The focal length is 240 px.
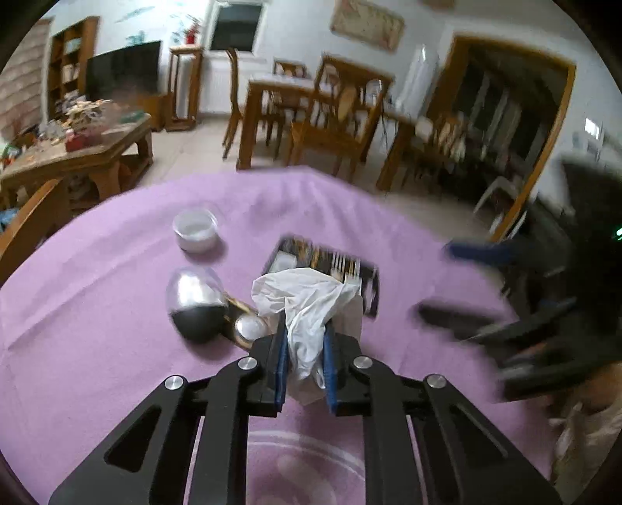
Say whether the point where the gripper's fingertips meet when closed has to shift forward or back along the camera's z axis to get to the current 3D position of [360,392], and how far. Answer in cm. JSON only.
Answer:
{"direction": "back", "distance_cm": 6.1}

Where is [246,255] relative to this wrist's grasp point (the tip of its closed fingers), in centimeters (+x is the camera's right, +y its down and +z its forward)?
(-5.0, -3.9, 7.0)

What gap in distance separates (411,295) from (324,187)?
7.29 inches

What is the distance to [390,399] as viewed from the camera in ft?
0.193

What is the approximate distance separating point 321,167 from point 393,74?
230.3cm

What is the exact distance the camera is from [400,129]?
1.801 m

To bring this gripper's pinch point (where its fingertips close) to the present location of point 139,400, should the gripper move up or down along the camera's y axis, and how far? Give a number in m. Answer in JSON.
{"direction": "down", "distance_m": 0.048}

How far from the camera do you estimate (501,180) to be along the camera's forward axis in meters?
2.266

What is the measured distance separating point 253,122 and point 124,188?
1.094m

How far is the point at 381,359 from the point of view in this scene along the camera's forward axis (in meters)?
0.158

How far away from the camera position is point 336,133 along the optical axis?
140.5 centimetres

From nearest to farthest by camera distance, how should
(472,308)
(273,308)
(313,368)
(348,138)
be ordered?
(313,368), (273,308), (472,308), (348,138)

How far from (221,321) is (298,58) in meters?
3.672

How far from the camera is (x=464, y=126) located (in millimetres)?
2059

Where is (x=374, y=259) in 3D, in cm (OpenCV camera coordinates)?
(6.9, -0.1, 23.5)

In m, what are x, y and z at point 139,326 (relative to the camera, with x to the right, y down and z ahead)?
(-0.113, 0.045, 0.132)

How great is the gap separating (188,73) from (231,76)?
1358 millimetres

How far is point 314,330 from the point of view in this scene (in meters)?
0.106

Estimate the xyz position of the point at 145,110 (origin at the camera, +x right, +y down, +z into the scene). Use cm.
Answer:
(-199.6, -186.8, 206.9)

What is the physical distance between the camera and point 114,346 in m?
0.116

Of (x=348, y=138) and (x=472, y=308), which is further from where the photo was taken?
(x=348, y=138)

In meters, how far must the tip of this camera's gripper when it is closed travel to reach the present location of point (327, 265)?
0.091

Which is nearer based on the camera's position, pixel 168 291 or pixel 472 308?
pixel 168 291

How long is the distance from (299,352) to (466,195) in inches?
147.95

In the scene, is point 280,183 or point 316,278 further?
point 280,183

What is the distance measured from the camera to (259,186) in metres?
0.283

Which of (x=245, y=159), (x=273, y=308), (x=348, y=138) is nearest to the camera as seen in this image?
(x=273, y=308)
